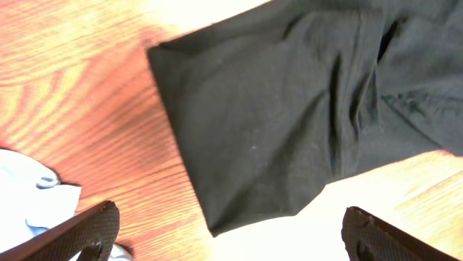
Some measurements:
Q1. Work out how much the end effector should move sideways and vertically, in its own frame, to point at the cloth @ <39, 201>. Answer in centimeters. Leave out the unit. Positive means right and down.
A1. [-18.6, 8.8]

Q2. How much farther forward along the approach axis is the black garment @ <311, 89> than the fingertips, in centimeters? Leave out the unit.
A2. 17.1

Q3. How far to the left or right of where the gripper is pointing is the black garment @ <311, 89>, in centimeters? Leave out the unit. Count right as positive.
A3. 8.4

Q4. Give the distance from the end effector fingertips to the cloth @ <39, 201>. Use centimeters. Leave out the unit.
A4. 22.9

